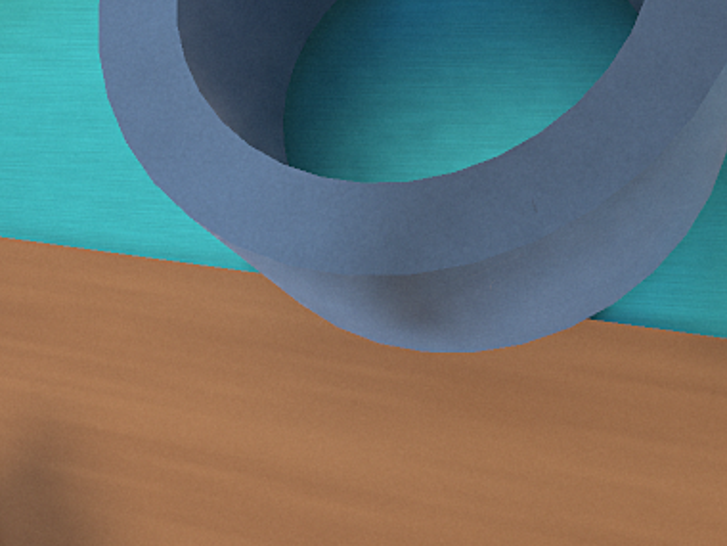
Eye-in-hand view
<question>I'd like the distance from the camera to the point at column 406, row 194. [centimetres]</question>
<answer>Roughly 13.9 centimetres</answer>
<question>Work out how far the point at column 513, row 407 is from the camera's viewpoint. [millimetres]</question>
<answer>Roughly 173 millimetres</answer>
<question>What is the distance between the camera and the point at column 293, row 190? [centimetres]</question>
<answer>Roughly 14.4 centimetres</answer>
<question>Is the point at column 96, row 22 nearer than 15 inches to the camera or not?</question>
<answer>Yep</answer>
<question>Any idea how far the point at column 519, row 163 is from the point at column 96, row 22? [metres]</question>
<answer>Roughly 0.133 metres</answer>
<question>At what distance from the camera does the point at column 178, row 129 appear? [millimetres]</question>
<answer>Roughly 153 millimetres</answer>
